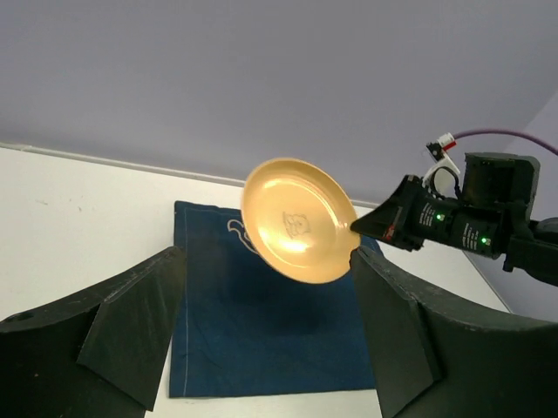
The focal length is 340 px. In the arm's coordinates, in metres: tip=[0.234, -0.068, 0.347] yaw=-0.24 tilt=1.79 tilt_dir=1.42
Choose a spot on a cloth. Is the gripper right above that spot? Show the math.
Cloth: pixel (258, 331)
Spot straight below the gripper: below the picture
Offset right in the picture ≈ 0.091 m
Offset up in the picture ≈ 0.192 m
Picture right, in the arm's axes = (cos(yaw), sin(yaw)) = (cos(-0.24), sin(-0.24)) = (0.971, -0.238)
Picture up, in the arm's axes = (-sin(yaw), cos(yaw)) = (0.238, 0.971)
Move = offset right * picture right + offset up * picture up = 0.091 * (0.971, -0.238) + 0.192 * (0.238, 0.971) = (0.134, 0.165) m
Goal = tip + move = (0.234, -0.068) + (0.134, 0.165) = (0.368, 0.097) m
Length of the move = sqrt(0.134^2 + 0.165^2) = 0.213 m
Lined up (within 0.02 m)? 0.213 >= 0.02, so no
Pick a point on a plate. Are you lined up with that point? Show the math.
Plate: pixel (299, 213)
Spot straight below the gripper: below the picture
Offset right in the picture ≈ 0.100 m
Offset up in the picture ≈ 0.298 m
Picture right, in the arm's axes = (cos(yaw), sin(yaw)) = (cos(-0.24), sin(-0.24)) = (0.971, -0.238)
Picture up, in the arm's axes = (-sin(yaw), cos(yaw)) = (0.238, 0.971)
Move = offset right * picture right + offset up * picture up = 0.100 * (0.971, -0.238) + 0.298 * (0.238, 0.971) = (0.168, 0.266) m
Goal = tip + move = (0.234, -0.068) + (0.168, 0.266) = (0.402, 0.198) m
Length of the move = sqrt(0.168^2 + 0.266^2) = 0.315 m
Lined up (within 0.02 m)? 0.315 >= 0.02, so no
